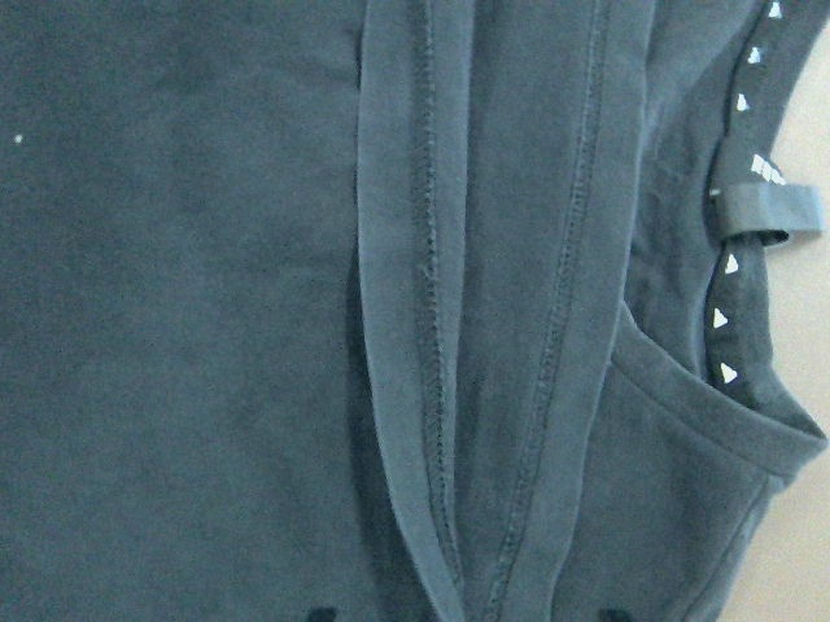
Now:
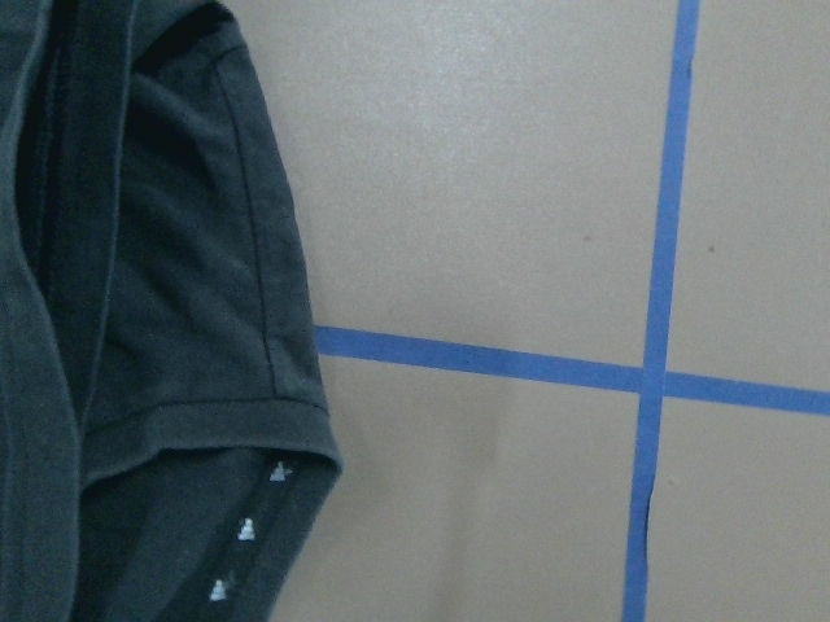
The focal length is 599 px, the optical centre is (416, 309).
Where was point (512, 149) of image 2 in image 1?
out of view
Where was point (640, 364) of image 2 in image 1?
out of view
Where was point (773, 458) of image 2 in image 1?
out of view
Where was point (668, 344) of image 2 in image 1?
out of view
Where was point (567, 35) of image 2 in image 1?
out of view
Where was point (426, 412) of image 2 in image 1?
out of view
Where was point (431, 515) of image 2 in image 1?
out of view
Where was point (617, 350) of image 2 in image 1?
out of view
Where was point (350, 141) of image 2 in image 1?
out of view
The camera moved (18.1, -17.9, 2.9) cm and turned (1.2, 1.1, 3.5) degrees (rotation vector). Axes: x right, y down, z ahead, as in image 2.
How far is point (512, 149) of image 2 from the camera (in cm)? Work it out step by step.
Match in image 1: out of view, so can't triangulate
Depth ≈ 23.1 cm
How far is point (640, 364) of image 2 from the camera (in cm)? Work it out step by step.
Match in image 1: out of view, so can't triangulate
Depth ≈ 23.6 cm
